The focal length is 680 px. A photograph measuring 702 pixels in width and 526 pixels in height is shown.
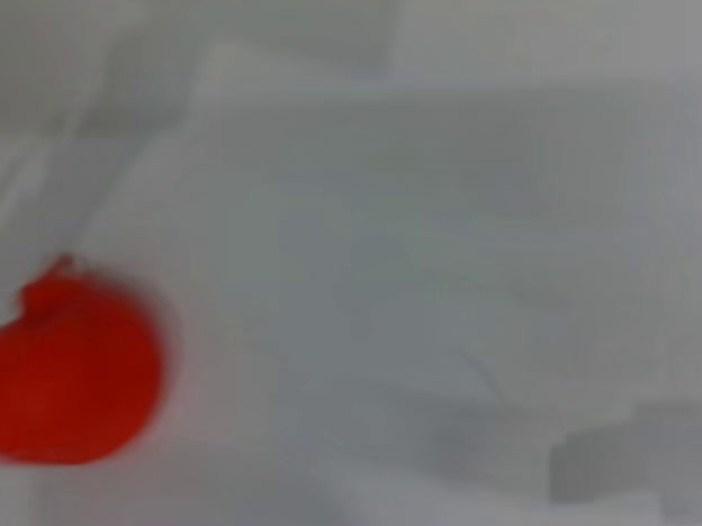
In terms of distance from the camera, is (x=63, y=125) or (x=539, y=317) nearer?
(x=539, y=317)

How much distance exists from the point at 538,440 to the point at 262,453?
113 mm

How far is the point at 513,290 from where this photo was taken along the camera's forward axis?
246 mm

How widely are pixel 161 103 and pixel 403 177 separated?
136 mm

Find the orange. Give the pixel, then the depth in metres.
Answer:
(73, 378), 0.283 metres

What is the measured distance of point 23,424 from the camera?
0.275 metres

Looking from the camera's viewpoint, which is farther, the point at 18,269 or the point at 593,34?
the point at 18,269

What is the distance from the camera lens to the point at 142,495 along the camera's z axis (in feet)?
1.008

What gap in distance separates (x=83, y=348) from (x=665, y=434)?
0.225m

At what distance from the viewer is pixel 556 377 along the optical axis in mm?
236

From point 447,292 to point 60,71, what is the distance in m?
0.250

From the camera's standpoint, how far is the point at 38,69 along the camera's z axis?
37.8 centimetres

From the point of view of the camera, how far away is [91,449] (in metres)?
0.292

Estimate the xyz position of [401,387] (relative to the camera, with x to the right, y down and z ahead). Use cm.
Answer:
(1.9, 4.8, 26.0)

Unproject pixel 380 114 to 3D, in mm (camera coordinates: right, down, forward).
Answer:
(12, -61, 281)

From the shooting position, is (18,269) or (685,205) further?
(18,269)

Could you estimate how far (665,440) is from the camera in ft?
0.716

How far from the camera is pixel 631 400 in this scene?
22.4 centimetres
